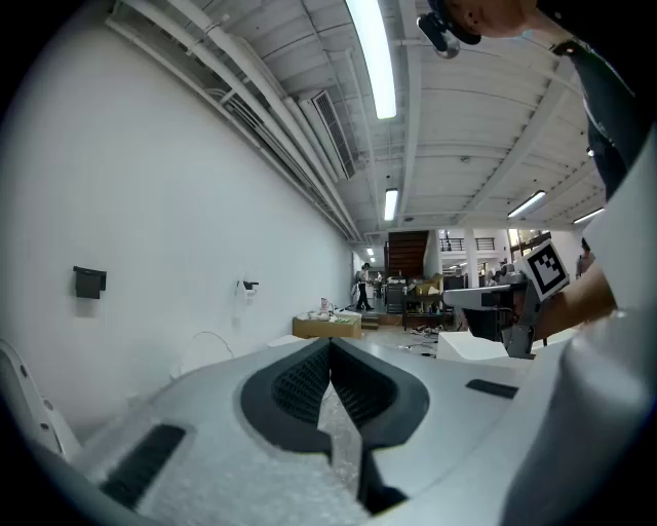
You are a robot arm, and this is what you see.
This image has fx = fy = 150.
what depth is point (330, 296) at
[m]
About 3.448 m

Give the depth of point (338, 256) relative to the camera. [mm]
About 4145 mm

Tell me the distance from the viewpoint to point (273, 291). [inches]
About 67.8 in

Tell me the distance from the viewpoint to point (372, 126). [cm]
About 156.6 cm

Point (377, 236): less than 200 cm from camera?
No

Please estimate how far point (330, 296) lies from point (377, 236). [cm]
About 268.4 cm

